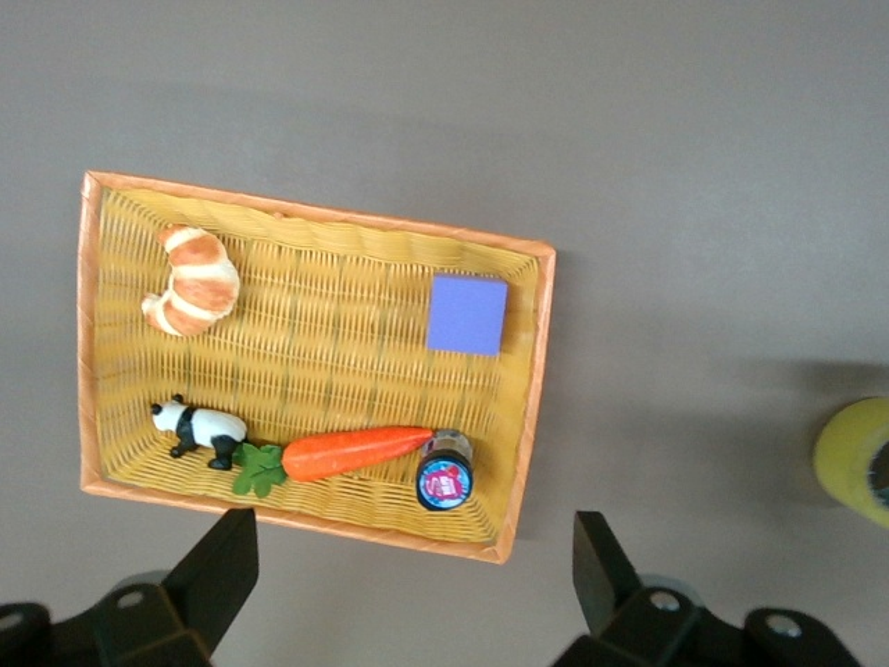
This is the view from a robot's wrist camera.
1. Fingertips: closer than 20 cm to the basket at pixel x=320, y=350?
no
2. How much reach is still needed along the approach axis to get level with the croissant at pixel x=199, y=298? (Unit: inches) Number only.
11.8
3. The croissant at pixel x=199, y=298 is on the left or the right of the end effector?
left
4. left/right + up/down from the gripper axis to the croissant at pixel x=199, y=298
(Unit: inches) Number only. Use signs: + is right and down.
-8.0, -2.8
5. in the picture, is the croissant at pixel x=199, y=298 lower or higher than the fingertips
higher
